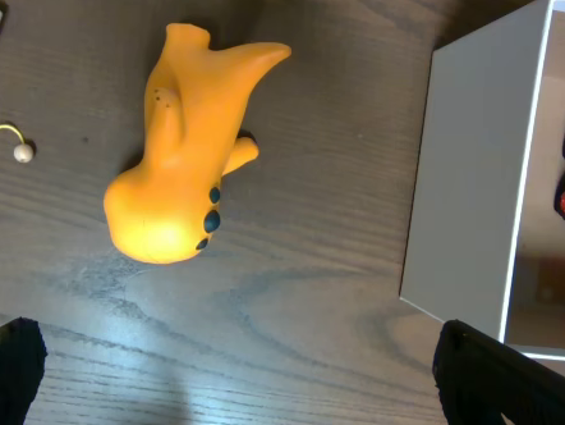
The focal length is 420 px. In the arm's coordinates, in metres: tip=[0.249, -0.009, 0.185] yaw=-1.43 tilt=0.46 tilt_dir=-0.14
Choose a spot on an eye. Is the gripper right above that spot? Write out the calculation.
Eye: pixel (211, 219)
Where the gripper would land: (196, 250)
Error right in the picture ~ 0.008 m
Error up in the picture ~ 0.018 m
Picture right, in the arm's axes = (cos(yaw), sin(yaw)) = (cos(-1.43), sin(-1.43)) = (0.140, -0.990)
Picture up, in the arm's axes = (-sin(yaw), cos(yaw)) = (0.990, 0.140)
Move = error right * picture right + error up * picture up = 0.008 * (0.140, -0.990) + 0.018 * (0.990, 0.140) = (0.019, -0.005) m
New position = tip + move = (0.249, -0.009) + (0.019, -0.005) = (0.268, -0.014) m
Distance to move = sqrt(0.019**2 + (-0.005)**2) = 0.01965 m
Lined up (within 0.02 m)? 0.01965 < 0.02, so yes
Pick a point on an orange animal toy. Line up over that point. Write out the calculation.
Orange animal toy: pixel (162, 195)
Where the gripper would land: (196, 250)
Error right in the picture ~ -0.020 m
Error up in the picture ~ 0.032 m
Picture right, in the arm's axes = (cos(yaw), sin(yaw)) = (cos(-1.43), sin(-1.43)) = (0.140, -0.990)
Picture up, in the arm's axes = (-sin(yaw), cos(yaw)) = (0.990, 0.140)
Move = error right * picture right + error up * picture up = -0.020 * (0.140, -0.990) + 0.032 * (0.990, 0.140) = (0.029, 0.024) m
New position = tip + move = (0.249, -0.009) + (0.029, 0.024) = (0.278, 0.015) m
Distance to move = sqrt(0.029**2 + 0.024**2) = 0.038 m
Lined up before moving (within 0.02 m)? 0.038 >= 0.02, so no
